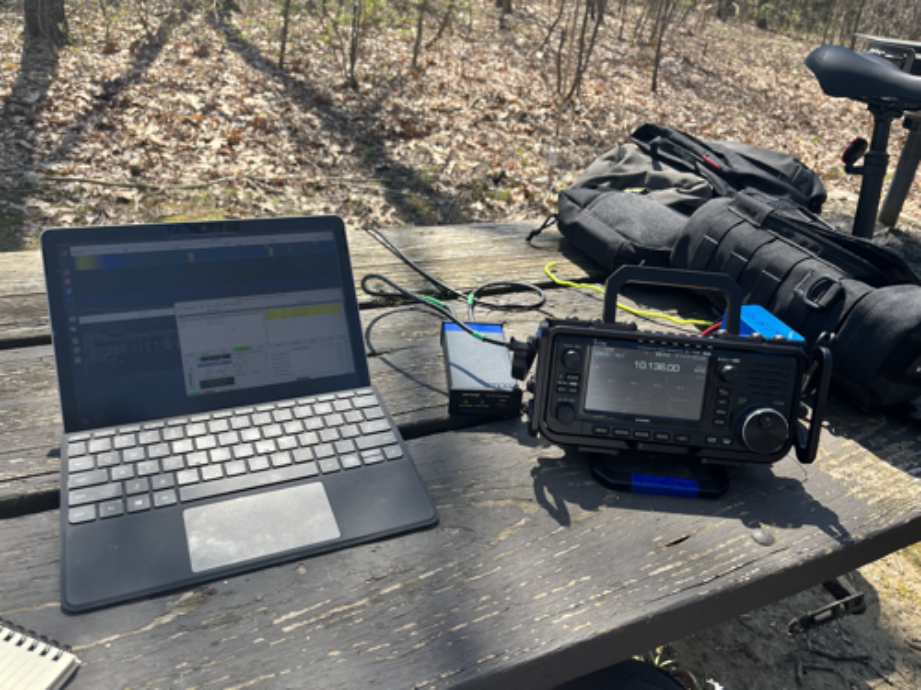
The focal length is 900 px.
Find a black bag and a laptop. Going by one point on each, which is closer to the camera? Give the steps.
Black bag: pixel (734, 166), depth ≈ 108.1 cm
Laptop: pixel (214, 403), depth ≈ 61.4 cm
Compare the depths: 61.4 < 108.1
Closer to the camera: laptop
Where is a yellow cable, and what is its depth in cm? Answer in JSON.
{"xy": [619, 304], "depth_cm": 84.1}
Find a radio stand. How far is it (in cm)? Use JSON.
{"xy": [658, 473], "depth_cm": 60.0}
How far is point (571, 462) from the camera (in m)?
0.615
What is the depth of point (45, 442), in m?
0.604
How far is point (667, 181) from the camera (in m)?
1.044
